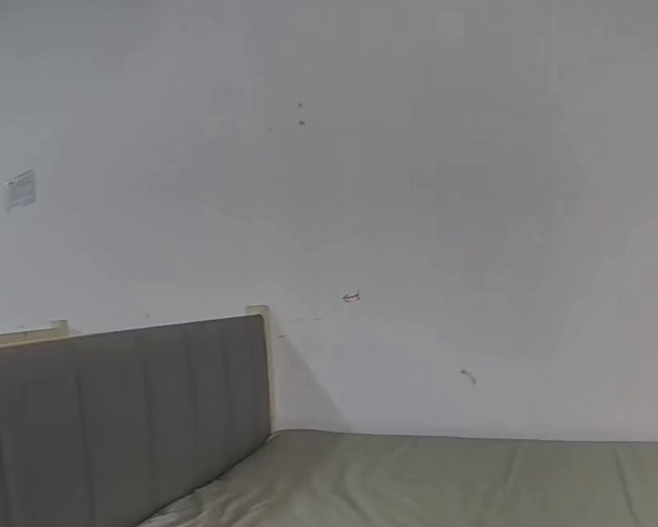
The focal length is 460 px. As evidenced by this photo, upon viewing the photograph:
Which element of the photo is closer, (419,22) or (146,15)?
(419,22)

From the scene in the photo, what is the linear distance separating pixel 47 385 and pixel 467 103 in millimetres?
1292

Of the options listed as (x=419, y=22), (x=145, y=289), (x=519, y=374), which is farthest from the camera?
(x=145, y=289)

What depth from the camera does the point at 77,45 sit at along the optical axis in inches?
66.48

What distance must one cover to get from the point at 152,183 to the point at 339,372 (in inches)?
36.12

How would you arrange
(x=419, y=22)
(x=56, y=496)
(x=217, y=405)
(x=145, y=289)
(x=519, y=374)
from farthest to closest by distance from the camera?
(x=145, y=289) → (x=419, y=22) → (x=519, y=374) → (x=217, y=405) → (x=56, y=496)

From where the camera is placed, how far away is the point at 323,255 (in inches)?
54.58

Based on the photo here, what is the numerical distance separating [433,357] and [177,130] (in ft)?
3.659

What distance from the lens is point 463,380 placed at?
1262mm

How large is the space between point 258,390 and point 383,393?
1.212ft

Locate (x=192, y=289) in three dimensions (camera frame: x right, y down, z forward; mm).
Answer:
(-453, 83, 1480)

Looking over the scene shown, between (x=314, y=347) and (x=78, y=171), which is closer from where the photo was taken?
(x=314, y=347)

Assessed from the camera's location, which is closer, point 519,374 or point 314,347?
point 519,374

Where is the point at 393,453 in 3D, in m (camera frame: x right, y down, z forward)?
(0.185, 0.461, 1.097)

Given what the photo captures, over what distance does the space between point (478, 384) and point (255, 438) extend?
2.133 feet

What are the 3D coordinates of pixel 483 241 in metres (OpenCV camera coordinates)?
(0.437, -0.075, 1.279)

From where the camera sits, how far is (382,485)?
2.881 ft

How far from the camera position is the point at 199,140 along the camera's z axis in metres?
1.507

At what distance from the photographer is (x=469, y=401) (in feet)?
4.109

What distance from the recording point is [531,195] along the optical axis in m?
1.250

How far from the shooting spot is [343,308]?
1.363m

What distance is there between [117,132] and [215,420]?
120.9 centimetres

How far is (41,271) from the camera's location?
166.9cm
